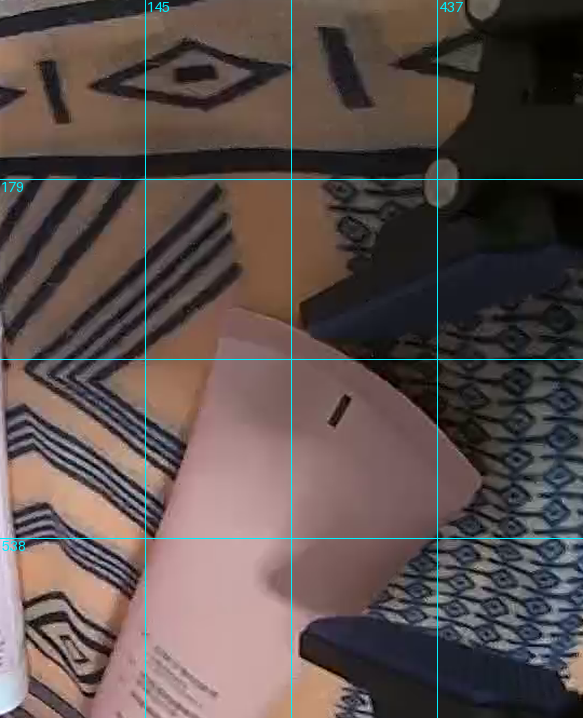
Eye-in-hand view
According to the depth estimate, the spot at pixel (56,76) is 5.1 inches from the camera.
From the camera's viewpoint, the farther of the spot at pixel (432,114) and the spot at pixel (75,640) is the spot at pixel (75,640).
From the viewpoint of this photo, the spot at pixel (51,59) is 5.1 inches away.
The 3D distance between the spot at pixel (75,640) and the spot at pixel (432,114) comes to 7.5 inches.
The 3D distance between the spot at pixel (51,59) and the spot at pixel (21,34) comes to 0.4 inches.
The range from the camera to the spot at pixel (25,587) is 7.9 inches.
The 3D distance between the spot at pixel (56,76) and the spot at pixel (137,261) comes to 1.8 inches.
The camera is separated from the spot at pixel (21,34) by 5.1 inches.
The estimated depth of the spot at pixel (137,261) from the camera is 5.6 inches.
